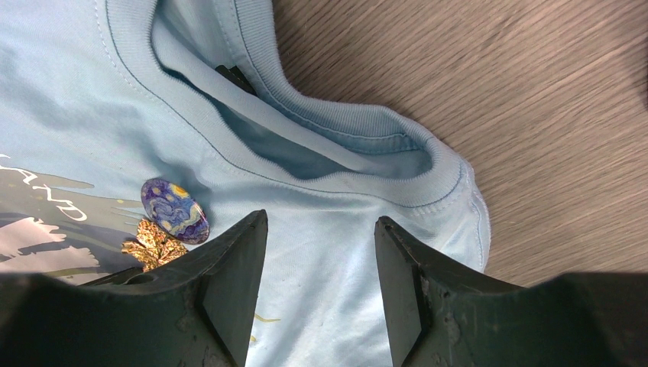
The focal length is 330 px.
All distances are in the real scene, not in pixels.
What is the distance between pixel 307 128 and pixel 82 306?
11.4 centimetres

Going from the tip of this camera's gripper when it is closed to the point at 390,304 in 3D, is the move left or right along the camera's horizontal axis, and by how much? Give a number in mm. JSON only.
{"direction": "right", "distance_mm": 25}

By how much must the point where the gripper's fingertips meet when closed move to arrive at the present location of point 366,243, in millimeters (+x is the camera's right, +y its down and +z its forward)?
(25, 15, 31)

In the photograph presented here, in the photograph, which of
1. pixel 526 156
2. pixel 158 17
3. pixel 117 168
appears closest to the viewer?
pixel 158 17

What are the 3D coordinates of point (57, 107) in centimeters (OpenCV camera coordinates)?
(-12.9, -3.7, 15.7)

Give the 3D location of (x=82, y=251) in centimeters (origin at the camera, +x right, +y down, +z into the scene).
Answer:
(-16.2, 4.4, 21.8)

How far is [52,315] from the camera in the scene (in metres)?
0.037

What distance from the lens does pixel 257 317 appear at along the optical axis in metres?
0.230

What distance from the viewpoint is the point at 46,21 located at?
135 mm

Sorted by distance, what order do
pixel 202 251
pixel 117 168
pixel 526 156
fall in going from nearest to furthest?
1. pixel 202 251
2. pixel 526 156
3. pixel 117 168

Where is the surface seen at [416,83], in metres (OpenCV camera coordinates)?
(0.038, -0.042, 0.139)

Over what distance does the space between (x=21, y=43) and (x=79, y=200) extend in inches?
3.46

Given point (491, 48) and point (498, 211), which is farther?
point (498, 211)

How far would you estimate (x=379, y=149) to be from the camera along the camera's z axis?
147mm

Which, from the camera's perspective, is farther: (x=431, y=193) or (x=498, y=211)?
(x=498, y=211)

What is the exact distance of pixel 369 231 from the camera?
17.6cm

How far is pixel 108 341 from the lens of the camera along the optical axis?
0.152 feet

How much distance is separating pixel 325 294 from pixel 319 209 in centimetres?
6.4

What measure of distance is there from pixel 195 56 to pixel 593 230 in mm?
203

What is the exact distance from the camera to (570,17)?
120 mm

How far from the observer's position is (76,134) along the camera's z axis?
0.530 feet

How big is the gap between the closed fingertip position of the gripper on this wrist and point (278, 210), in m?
0.034

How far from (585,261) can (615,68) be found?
0.102 meters

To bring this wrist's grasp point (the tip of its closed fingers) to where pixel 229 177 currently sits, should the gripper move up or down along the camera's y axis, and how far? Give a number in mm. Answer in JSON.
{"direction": "up", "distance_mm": 20}

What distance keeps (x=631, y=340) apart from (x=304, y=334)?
8.57 inches

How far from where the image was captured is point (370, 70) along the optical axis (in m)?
0.138

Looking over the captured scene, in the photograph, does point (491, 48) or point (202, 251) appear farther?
point (491, 48)
